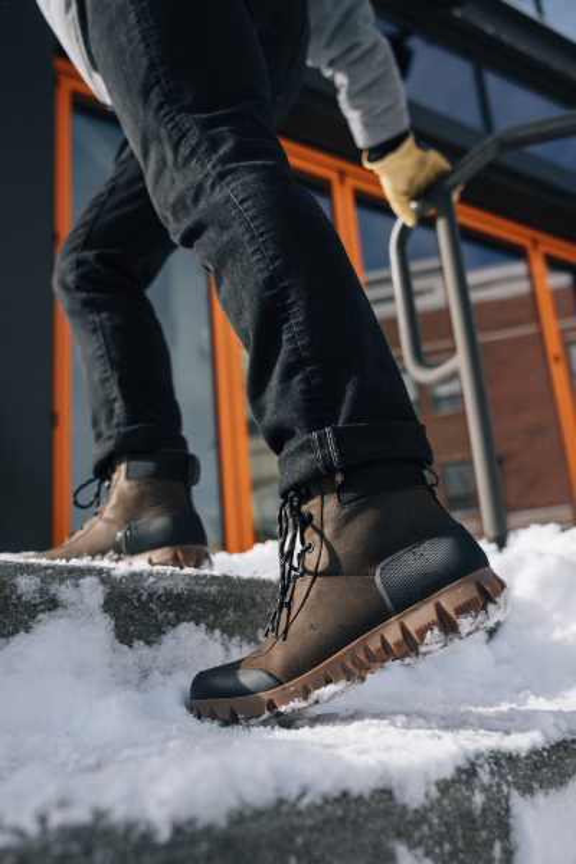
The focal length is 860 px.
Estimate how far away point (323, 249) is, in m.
0.792
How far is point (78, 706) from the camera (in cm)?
77.4
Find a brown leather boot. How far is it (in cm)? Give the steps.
Position in the image: (357, 595)
Endpoints: (196, 716), (452, 520)
Size in the image = √((452 − 196)² + (716 − 520)²) = 322 px
Real size ≈ 28.8 cm
Depth = focal length × real size / size in the image = 860 × 28.8 / 322 = 76.9 cm
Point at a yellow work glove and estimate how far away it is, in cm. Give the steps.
Position in the image: (406, 174)
Endpoints: (389, 203), (424, 150)
Size in the image = √((424 − 389)² + (203 − 150)²) = 64 px
Real size ≈ 10.0 cm
Depth = focal length × real size / size in the image = 860 × 10.0 / 64 = 134.4 cm
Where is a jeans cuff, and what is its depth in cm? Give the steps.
Position in the image: (350, 450)
Endpoints: (278, 465), (425, 434)
Size in the image = √((425 − 278)² + (465 − 434)²) = 150 px
Real size ≈ 13.4 cm
Depth = focal length × real size / size in the image = 860 × 13.4 / 150 = 76.8 cm
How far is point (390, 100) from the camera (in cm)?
121.1
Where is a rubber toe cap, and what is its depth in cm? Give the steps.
Position in the image: (231, 683)
Endpoints: (190, 687), (281, 681)
Size in the image = √((281 − 190)² + (687 − 681)²) = 91 px
Real size ≈ 8.5 cm
Depth = focal length × real size / size in the image = 860 × 8.5 / 91 = 80.3 cm
